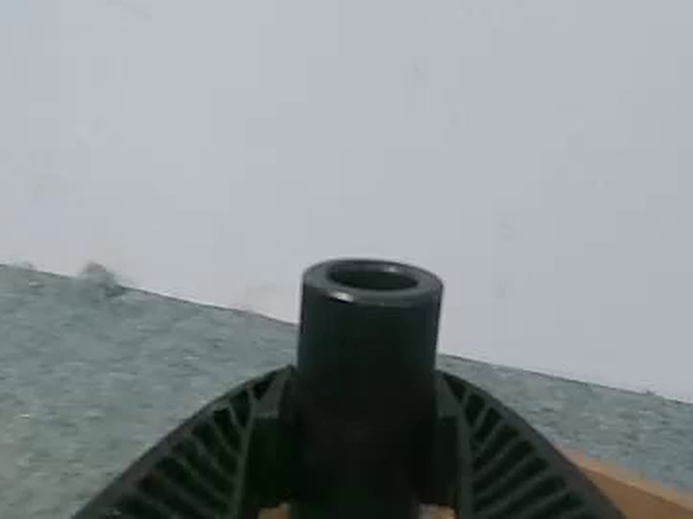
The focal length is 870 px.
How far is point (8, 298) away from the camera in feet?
1.975

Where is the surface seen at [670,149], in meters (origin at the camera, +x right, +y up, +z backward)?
(0.163, 0.055, -0.426)

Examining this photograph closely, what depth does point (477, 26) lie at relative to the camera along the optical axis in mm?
445

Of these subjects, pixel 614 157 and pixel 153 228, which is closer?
pixel 614 157

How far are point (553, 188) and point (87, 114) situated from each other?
31.1cm

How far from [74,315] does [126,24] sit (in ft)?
0.609

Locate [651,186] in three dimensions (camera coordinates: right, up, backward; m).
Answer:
(0.157, 0.038, -0.437)

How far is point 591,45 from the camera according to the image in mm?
424

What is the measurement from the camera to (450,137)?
1.562 feet

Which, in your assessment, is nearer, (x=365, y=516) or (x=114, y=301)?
(x=365, y=516)

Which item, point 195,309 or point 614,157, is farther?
point 195,309

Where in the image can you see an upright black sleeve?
(371, 394)

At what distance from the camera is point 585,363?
1.595 ft

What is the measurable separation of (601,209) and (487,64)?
0.098m

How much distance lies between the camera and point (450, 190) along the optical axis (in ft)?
1.600

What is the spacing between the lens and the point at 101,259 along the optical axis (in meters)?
0.624

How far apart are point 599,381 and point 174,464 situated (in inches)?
16.44

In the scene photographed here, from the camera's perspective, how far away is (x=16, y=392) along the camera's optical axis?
0.468m
